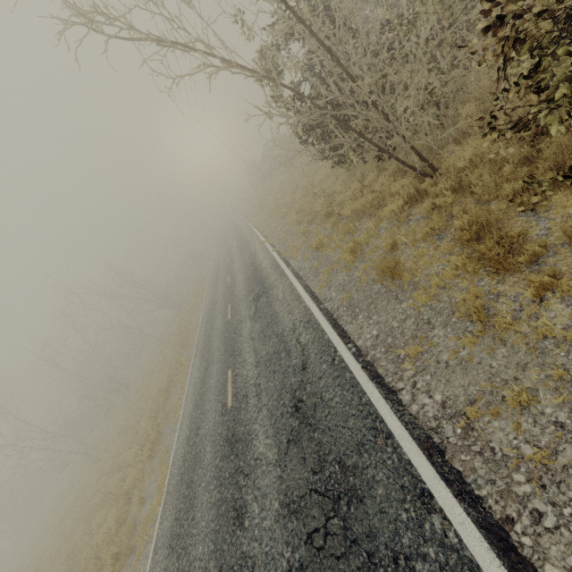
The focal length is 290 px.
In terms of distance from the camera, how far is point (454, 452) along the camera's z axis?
10.5ft

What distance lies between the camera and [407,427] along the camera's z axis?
3.69m

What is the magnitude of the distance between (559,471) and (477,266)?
8.35ft

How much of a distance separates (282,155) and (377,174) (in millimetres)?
20035

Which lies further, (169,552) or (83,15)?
(169,552)

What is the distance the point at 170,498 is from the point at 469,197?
34.5 feet

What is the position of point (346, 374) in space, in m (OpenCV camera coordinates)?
(1.08, 1.59, 5.10)

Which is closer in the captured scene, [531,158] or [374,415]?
[374,415]

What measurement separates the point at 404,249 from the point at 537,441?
4036mm

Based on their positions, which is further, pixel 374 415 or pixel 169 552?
pixel 169 552

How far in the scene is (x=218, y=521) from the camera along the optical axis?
551 cm

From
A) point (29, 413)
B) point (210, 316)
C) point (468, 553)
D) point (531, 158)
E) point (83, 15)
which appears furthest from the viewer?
point (29, 413)

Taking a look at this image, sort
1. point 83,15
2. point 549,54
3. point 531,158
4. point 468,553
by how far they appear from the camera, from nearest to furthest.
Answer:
point 468,553 < point 549,54 < point 531,158 < point 83,15

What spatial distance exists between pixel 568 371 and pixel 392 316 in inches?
101

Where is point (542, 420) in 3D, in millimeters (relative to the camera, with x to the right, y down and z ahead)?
(2495, 1311, 2787)

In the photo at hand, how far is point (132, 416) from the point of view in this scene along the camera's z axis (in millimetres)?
20141

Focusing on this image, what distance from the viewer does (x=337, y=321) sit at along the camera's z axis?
6.50 meters

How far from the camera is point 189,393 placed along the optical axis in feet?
40.3

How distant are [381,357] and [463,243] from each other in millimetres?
2374

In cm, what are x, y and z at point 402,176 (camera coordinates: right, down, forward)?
(322, -303, 791)

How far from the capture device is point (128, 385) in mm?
32156
